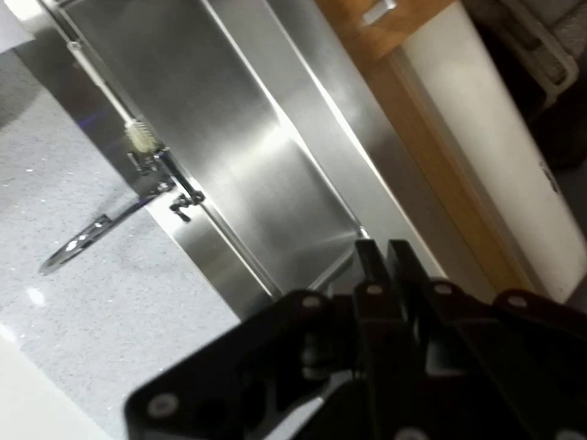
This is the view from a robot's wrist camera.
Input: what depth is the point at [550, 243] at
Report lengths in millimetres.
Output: 520 millimetres
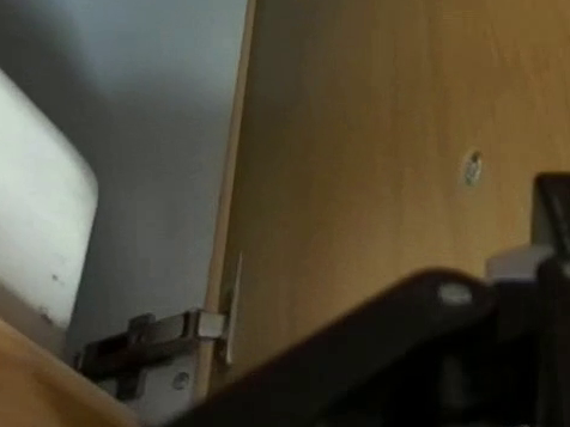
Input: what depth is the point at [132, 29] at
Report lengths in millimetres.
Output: 676 millimetres
